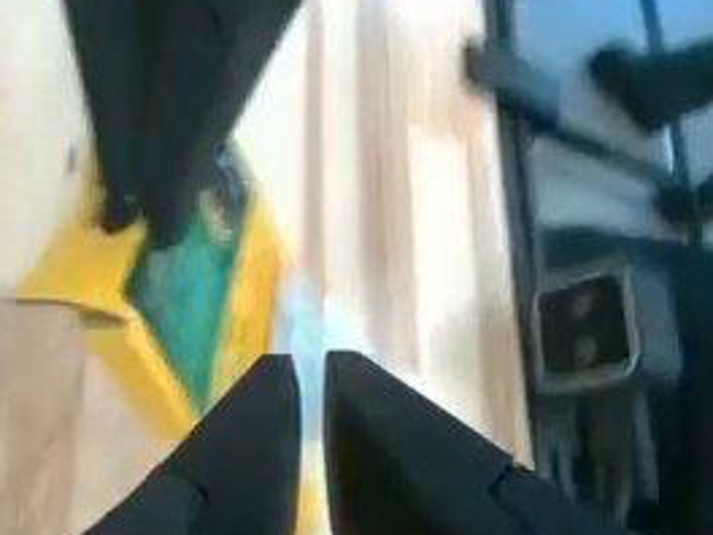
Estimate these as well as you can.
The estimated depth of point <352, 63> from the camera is 37 centimeters.
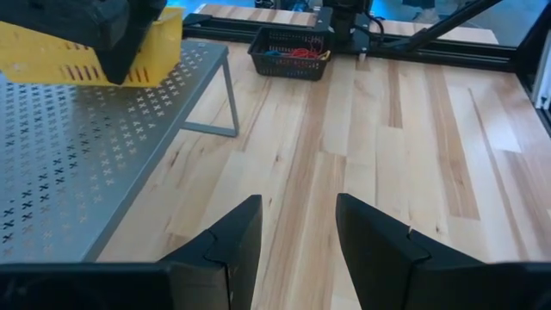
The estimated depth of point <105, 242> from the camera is 19 centimeters.
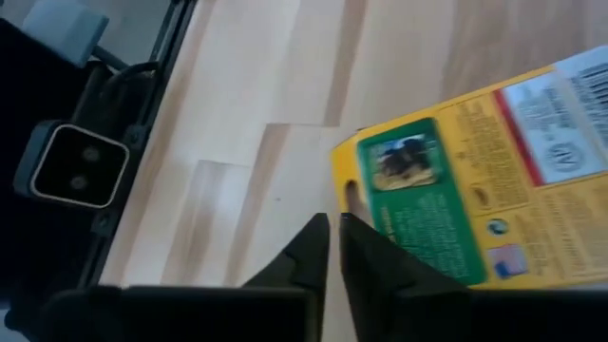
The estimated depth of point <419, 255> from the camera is 11 centimeters.
